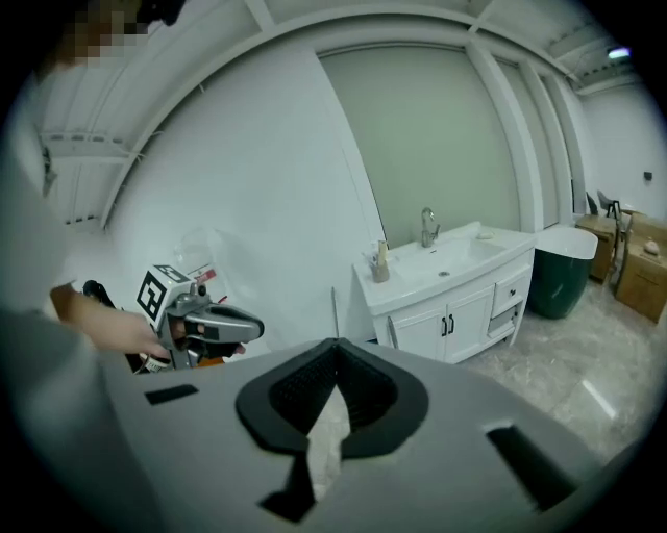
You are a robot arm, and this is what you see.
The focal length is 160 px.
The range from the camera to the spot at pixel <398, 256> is 40.3 inches.
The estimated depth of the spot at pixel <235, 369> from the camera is 2.4 inches.
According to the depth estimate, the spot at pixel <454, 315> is 25.6 inches from the camera.
